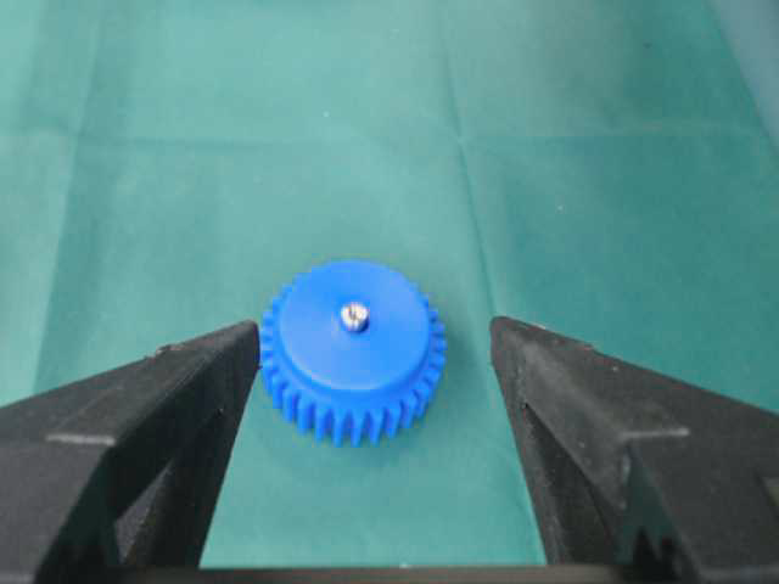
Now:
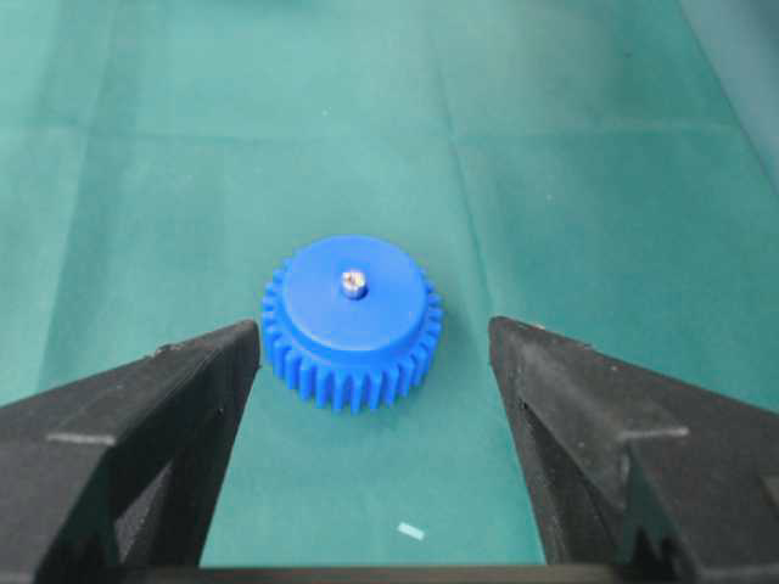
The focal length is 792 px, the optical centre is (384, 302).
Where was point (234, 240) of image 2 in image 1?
[230, 256]
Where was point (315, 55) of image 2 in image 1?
[316, 48]
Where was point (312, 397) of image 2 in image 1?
[310, 431]
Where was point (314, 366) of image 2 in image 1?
[313, 403]
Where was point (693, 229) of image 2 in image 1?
[709, 242]
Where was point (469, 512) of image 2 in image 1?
[471, 555]
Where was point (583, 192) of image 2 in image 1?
[595, 201]
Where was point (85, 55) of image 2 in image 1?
[75, 49]
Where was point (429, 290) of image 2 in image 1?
[432, 319]
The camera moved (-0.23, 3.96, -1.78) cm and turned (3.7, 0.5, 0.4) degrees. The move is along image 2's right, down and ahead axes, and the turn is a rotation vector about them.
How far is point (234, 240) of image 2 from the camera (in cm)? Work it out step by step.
In image 1: (230, 256)
Lens distortion: small
Corrected for the turn = (230, 256) rotated by (-3.7, -0.5, -0.4) degrees = (223, 308)
Shift in y = 308 - 240 = 68 px
Pixels from centre = 308 - 302 = 6 px
Depth = (focal length * move down - pixels from centre * move ahead) / shift = (792 * 3.96 - 6 * (-1.78)) / 68 = (3136.32 - (-10.68)) / 68 = 3147 / 68 = 46.3 cm
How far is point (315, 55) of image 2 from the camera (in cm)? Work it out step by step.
In image 1: (316, 48)
Lens distortion: small
Corrected for the turn = (316, 48) rotated by (-3.7, -0.5, -0.4) degrees = (309, 104)
Shift in y = 104 - 55 = 49 px
Pixels from centre = 104 - 302 = -198 px
Depth = (focal length * move down - pixels from centre * move ahead) / shift = (792 * 3.96 - (-198) * (-1.78)) / 49 = (3136.32 - 352.44) / 49 = 2783.88 / 49 = 56.8 cm
